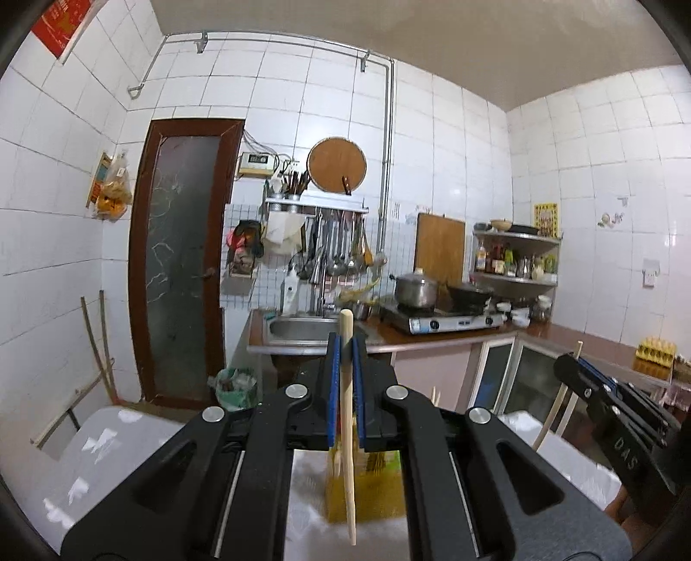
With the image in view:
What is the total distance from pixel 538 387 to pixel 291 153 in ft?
6.715

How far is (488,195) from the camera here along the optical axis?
192.8cm

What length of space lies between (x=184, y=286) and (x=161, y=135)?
961 mm

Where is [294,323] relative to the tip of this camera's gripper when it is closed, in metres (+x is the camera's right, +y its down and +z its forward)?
(-0.254, 0.209, 1.175)

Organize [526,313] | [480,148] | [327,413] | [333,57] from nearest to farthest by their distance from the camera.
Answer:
1. [327,413]
2. [333,57]
3. [526,313]
4. [480,148]

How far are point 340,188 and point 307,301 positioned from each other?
0.697 m

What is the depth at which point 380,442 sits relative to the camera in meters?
0.062

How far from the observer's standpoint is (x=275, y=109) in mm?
1377

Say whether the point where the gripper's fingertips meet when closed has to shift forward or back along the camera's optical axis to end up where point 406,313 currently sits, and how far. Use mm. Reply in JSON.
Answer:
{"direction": "forward", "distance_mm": 1189}

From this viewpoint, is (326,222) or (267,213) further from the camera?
(326,222)

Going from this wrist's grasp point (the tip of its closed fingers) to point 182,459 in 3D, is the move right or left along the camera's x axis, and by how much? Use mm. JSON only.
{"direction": "left", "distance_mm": 41}

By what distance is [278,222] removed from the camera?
1.307 meters

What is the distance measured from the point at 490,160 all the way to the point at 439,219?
0.856 m

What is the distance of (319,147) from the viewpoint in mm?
1466

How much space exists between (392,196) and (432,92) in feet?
3.349

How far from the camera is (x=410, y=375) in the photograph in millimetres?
1211

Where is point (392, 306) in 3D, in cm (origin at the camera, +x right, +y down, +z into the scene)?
(26.1, 17.4, 145.7)

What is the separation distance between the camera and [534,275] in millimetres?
1610

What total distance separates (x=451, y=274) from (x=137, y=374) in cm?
230.7

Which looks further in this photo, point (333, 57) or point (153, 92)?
point (333, 57)

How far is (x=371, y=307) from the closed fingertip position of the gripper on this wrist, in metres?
1.468

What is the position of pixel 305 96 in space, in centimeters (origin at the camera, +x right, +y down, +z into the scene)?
(-25.9, -114.3, 141.9)

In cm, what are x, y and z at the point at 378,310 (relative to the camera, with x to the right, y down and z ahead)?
(19.8, 21.0, 157.0)

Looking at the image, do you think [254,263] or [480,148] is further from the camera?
[480,148]

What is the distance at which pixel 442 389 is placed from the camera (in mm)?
1318

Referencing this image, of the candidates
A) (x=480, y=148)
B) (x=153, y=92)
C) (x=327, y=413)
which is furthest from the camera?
(x=480, y=148)

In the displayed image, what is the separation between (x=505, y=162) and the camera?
1982 mm
